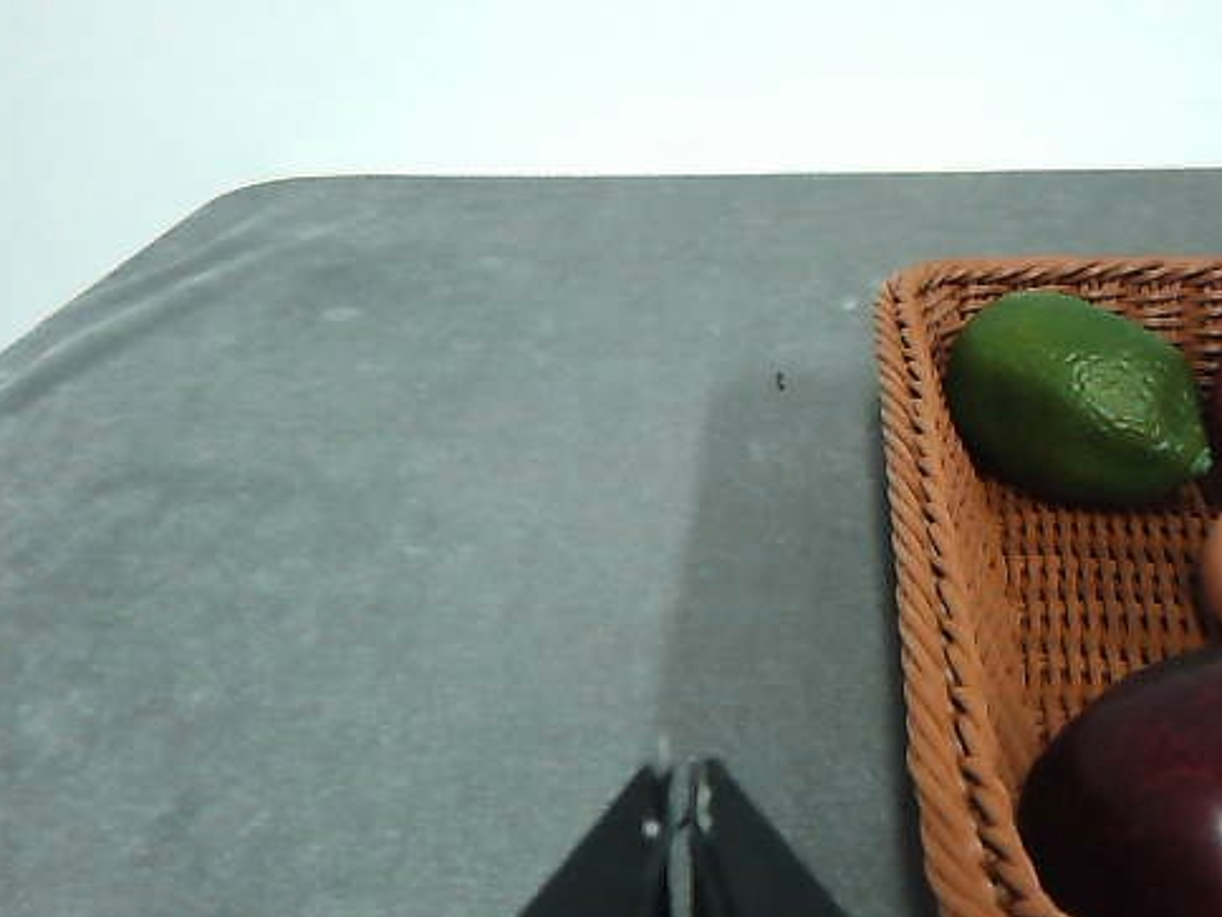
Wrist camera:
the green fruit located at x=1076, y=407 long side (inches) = 3
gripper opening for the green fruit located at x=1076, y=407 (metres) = 0.06
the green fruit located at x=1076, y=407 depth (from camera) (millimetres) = 335
